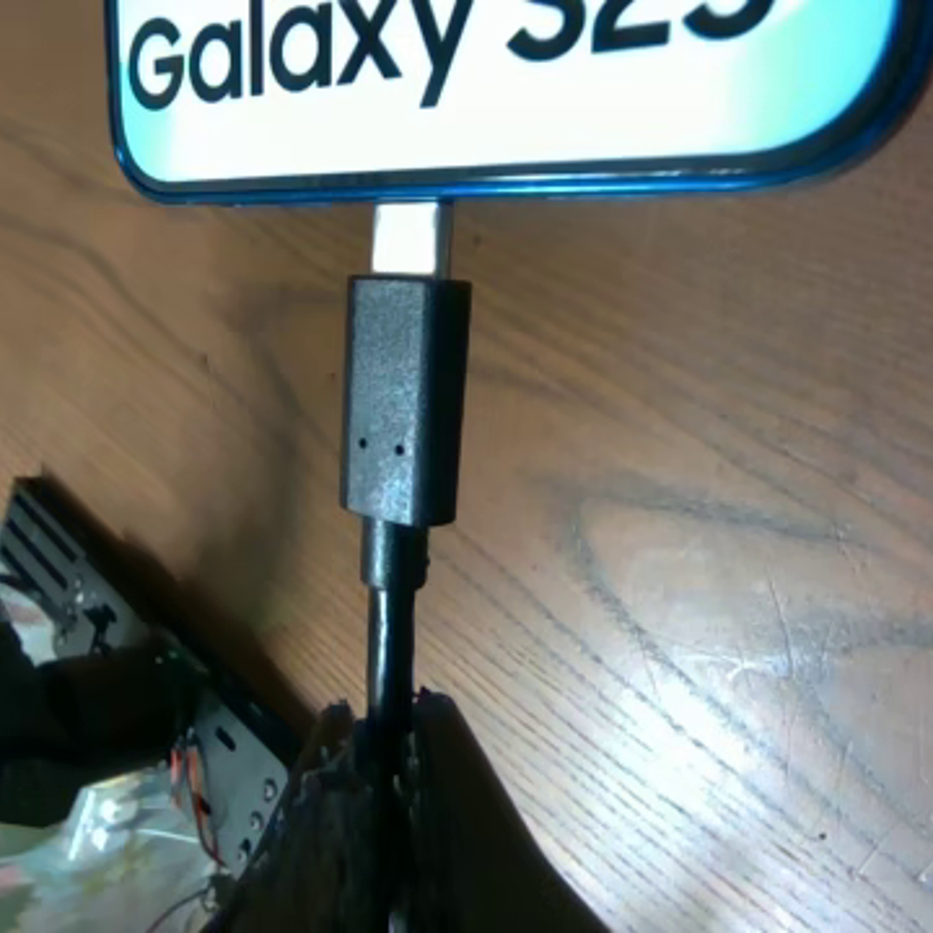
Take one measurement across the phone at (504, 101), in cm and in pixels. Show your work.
Physical span ≈ 7.0 cm
Edge pixels: (112, 101), (913, 101)
Apparent span = 913 - 112 = 801 px
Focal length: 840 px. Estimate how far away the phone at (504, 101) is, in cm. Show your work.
Depth = focal length × physical span / apparent span = 840 × 7.0 / 801 = 7.3 cm
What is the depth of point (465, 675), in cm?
34.6
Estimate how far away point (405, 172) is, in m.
0.071
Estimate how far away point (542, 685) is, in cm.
32.3
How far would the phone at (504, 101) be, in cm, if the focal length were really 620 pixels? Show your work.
Depth = focal length × physical span / apparent span = 620 × 7.0 / 801 = 5.4 cm
